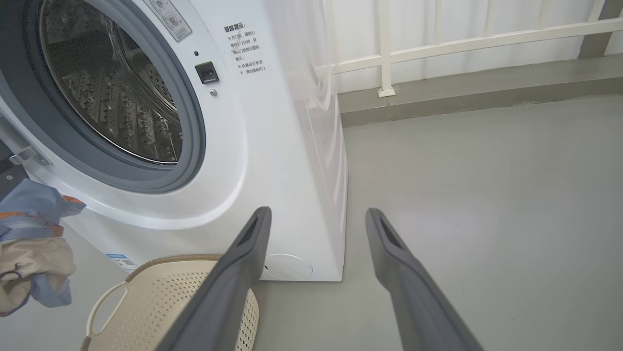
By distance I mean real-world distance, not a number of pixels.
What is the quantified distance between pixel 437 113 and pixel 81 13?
1.117m

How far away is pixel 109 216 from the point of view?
463mm

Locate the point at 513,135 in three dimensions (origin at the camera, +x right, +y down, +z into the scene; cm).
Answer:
(66.7, -12.6, 77.3)

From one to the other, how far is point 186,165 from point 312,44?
27.5cm

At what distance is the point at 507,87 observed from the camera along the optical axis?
898 millimetres

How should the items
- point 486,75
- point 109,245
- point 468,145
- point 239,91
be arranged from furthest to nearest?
1. point 486,75
2. point 468,145
3. point 109,245
4. point 239,91

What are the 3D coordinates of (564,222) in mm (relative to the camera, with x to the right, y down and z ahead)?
(553, 105, 499)

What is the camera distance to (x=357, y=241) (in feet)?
1.952

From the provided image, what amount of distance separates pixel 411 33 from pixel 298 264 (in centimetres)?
99.1

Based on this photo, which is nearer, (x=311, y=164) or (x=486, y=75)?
(x=311, y=164)

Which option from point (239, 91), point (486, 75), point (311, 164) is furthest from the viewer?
point (486, 75)

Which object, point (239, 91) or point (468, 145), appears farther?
point (468, 145)

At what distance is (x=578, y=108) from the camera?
803 mm

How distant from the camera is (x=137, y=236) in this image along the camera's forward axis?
0.495 metres

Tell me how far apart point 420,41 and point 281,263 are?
1011 millimetres

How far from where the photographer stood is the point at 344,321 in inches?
18.01

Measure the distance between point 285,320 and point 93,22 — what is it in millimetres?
746

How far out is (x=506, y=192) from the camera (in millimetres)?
602

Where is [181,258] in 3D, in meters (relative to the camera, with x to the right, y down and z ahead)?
(-0.272, 0.177, 0.503)

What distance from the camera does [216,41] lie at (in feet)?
0.782

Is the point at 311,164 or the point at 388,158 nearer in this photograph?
the point at 311,164

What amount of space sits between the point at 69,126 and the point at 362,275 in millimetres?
628

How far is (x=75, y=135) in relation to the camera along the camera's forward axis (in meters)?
0.411
